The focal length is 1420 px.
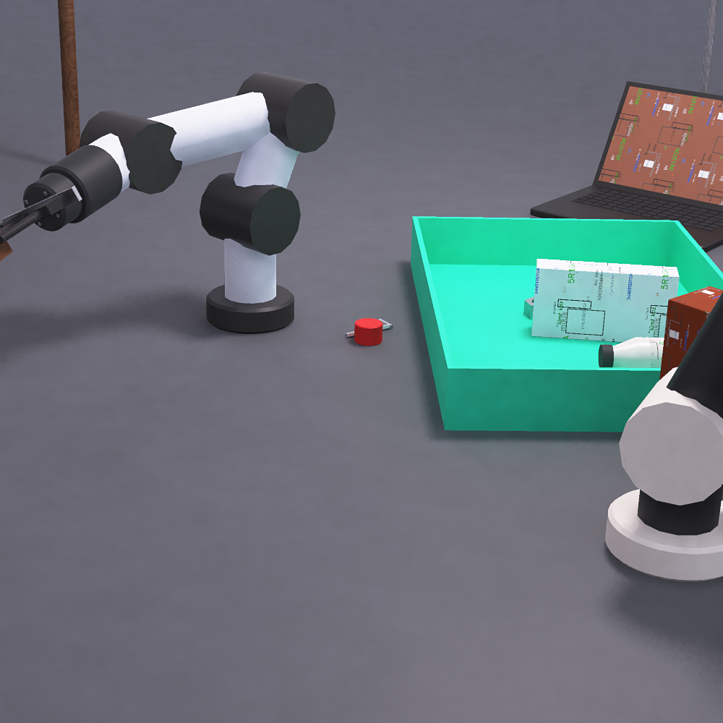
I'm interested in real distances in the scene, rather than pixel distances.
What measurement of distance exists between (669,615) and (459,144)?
1778 mm

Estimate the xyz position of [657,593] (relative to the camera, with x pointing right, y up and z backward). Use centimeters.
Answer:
(26.6, -20.8, -127.8)

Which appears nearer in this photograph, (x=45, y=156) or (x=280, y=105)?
(x=280, y=105)

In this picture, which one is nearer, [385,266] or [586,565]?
[586,565]

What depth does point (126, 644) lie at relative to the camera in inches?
46.46

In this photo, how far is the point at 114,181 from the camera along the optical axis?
1707 mm

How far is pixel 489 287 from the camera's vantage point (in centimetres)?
204.8

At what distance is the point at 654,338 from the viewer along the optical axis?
1732mm

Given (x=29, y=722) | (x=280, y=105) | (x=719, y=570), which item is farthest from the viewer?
(x=280, y=105)

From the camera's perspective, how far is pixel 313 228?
231.3cm

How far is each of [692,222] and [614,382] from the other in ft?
2.820

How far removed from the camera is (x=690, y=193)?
2.463 m

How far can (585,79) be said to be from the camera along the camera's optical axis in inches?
141.40

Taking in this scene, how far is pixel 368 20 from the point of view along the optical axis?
4.414 metres

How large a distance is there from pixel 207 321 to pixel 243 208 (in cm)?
18.0

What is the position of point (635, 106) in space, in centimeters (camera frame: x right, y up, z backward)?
(49.2, 45.8, -255.5)

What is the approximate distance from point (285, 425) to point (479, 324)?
0.411 meters
